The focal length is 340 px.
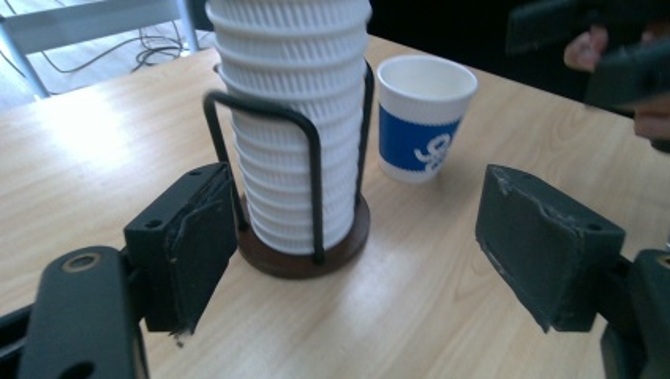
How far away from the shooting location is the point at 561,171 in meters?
0.335

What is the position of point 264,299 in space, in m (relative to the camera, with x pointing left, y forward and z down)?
(0.047, 0.228, 0.073)

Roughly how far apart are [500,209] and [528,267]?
0.057 ft

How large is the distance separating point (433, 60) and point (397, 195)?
121 mm

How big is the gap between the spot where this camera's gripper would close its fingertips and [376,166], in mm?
228

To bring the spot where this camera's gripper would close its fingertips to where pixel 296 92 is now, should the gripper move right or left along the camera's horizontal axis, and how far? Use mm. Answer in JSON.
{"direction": "left", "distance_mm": 23}

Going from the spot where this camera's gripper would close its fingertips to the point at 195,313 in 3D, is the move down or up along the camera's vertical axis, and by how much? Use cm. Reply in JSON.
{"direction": "down", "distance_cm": 3.4}

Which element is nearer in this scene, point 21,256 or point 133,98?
point 21,256

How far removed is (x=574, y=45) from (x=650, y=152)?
227mm

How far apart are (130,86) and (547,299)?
50.6cm

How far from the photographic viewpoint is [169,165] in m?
0.326

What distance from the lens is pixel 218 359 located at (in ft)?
0.655

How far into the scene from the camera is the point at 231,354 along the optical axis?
0.662 ft

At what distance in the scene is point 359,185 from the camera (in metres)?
0.267

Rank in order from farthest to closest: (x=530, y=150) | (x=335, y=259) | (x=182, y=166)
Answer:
(x=530, y=150) > (x=182, y=166) > (x=335, y=259)

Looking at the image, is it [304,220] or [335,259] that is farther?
[335,259]

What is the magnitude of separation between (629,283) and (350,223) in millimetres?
197

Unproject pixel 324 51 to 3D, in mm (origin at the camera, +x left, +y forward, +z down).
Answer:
(5, 150, -61)

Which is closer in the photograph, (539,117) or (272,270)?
(272,270)

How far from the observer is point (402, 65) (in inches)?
11.71

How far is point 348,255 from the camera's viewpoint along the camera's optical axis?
0.244m

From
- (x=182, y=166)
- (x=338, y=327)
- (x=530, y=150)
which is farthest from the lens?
(x=530, y=150)

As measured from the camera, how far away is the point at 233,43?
0.497 feet

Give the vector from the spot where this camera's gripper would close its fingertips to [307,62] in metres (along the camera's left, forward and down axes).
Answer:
(0.017, 0.042, -0.051)

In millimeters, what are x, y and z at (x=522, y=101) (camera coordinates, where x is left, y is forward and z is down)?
(-238, 434, -112)

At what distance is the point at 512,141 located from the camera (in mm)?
369

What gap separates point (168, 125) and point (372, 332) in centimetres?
30.7
